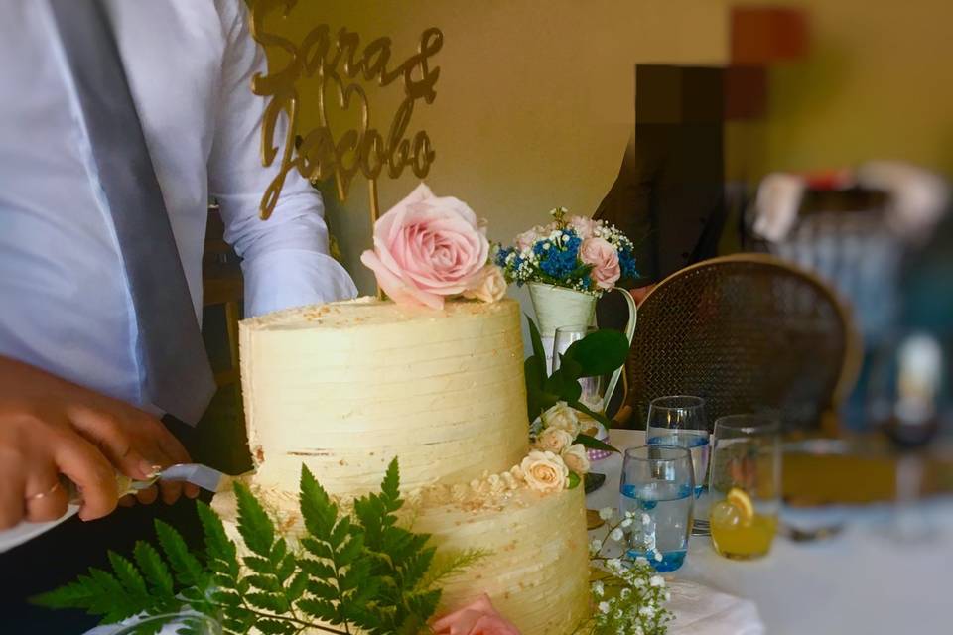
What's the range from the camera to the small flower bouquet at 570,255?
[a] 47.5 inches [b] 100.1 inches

a

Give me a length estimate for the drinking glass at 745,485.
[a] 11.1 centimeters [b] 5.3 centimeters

a

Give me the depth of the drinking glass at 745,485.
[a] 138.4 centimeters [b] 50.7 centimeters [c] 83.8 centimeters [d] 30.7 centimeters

c

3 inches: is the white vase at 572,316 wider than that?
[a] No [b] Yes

b

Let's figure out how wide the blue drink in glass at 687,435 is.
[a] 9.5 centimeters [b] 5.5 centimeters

b

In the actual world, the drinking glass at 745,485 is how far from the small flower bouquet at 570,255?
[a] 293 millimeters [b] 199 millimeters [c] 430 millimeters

c

